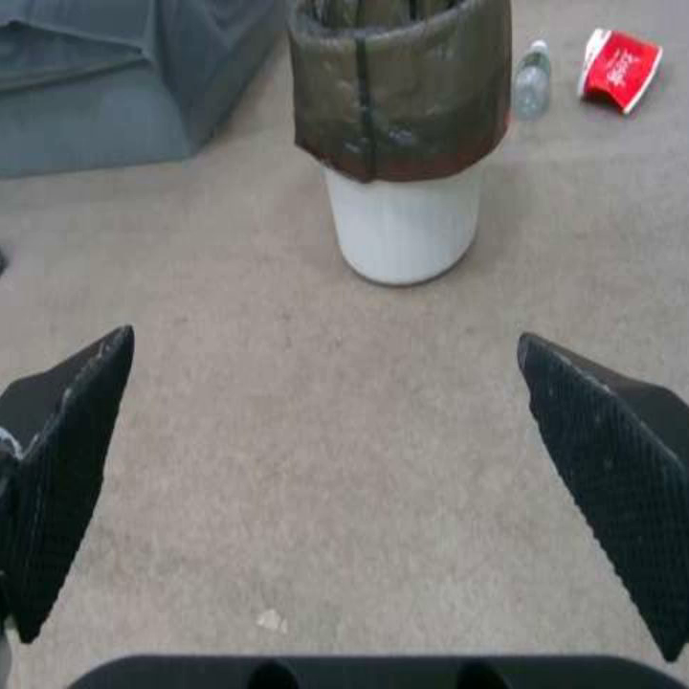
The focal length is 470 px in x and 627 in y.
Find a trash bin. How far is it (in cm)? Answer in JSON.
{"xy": [399, 79], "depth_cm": 46.5}
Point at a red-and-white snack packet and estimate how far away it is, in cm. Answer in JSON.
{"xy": [623, 63], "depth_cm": 74.6}
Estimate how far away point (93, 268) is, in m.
0.86
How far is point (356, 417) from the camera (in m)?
0.52
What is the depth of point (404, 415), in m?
0.50
